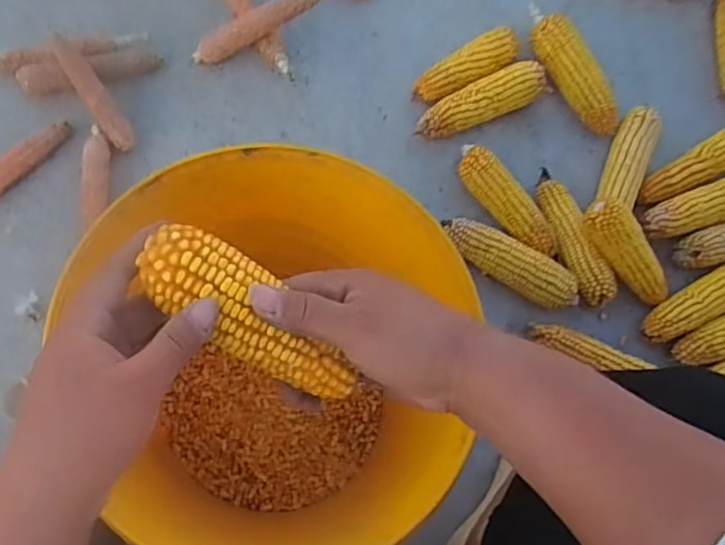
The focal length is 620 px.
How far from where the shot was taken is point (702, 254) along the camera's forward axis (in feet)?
2.615

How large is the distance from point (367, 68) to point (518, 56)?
19.3 cm

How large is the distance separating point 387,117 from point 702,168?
0.393 meters

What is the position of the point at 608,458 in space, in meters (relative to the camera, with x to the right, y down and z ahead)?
(0.115, 0.089, 0.295)

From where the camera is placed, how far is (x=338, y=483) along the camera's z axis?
0.658 m

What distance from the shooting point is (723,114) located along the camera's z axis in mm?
905

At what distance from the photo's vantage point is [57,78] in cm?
78.0

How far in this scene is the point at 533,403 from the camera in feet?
1.003

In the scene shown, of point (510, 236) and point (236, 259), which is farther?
point (510, 236)

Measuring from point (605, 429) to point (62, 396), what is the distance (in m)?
0.248

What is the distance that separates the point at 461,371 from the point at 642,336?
0.558 meters

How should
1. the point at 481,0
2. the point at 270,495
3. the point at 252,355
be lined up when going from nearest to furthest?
the point at 252,355
the point at 270,495
the point at 481,0

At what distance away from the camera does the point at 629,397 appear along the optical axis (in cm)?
30.2

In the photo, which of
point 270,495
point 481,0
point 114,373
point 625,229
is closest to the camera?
point 114,373

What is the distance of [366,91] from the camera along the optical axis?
859mm

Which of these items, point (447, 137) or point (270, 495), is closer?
point (270, 495)

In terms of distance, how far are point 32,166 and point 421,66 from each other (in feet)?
1.671

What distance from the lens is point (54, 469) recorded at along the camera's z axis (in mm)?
243

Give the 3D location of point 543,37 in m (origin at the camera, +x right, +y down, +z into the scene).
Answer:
(0.225, -0.288, 0.873)

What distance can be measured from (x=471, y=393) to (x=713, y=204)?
24.76 inches

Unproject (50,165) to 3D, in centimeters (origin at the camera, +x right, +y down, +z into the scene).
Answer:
(-38.7, -12.9, 76.7)

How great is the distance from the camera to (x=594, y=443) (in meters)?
0.298

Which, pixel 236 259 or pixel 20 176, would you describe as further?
pixel 20 176
